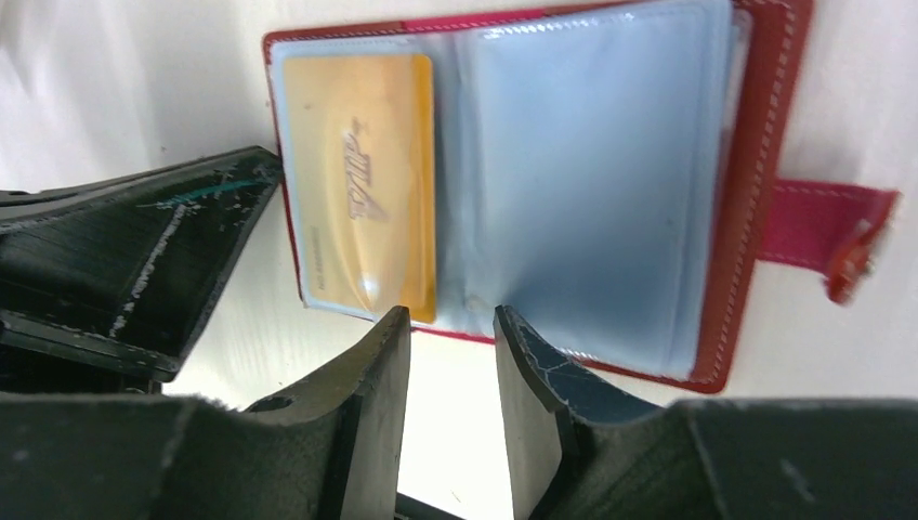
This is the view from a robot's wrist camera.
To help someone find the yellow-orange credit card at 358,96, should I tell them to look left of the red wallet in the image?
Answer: yes
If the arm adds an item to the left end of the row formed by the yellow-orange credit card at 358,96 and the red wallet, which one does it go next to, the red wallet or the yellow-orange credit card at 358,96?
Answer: the yellow-orange credit card
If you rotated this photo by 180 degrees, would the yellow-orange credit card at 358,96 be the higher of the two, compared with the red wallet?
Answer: no
